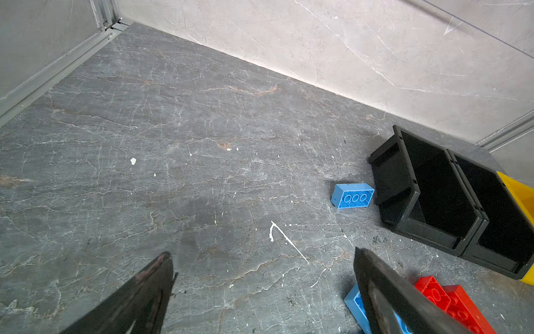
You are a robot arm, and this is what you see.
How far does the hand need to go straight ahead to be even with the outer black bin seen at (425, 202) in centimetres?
Roughly 22.3 cm.
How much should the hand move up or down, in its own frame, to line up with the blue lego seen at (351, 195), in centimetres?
9.5 cm down.
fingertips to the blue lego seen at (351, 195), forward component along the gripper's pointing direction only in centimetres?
Roughly 17.9 cm.
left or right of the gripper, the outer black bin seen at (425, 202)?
Right.
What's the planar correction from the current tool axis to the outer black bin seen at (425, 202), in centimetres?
31.2 cm to the right, 14.6 cm down.
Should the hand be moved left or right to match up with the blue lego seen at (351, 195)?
Right.
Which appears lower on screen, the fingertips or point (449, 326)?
Point (449, 326).
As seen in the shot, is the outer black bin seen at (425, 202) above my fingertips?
Yes.
